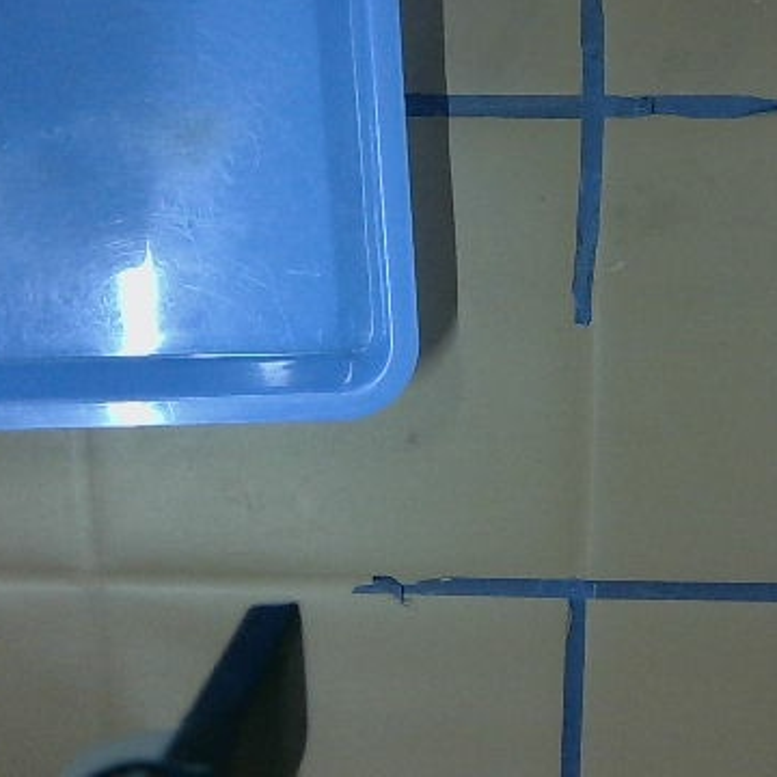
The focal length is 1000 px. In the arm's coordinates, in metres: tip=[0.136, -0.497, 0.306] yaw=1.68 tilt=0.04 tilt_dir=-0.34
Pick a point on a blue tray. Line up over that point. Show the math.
Blue tray: pixel (124, 171)
Where the gripper would land: (568, 283)
Error right in the image ≈ -0.204 m
Error up in the image ≈ 0.057 m
Image right, in the arm's axes = (cos(yaw), sin(yaw)) = (cos(1.68), sin(1.68)) = (-0.109, 0.994)
Image up, in the arm's axes = (-sin(yaw), cos(yaw)) = (-0.994, -0.109)
Move = error right × image right + error up × image up = -0.204 × (-0.109, 0.994) + 0.057 × (-0.994, -0.109) = (-0.034, -0.209) m
Target = tip + move = (0.136, -0.497) + (-0.034, -0.209) = (0.102, -0.706) m
Distance to move = √((-0.034)² + (-0.209)²) = 0.212 m
Lined up before the move (within 0.02 m)? 0.212 ≥ 0.02, so no
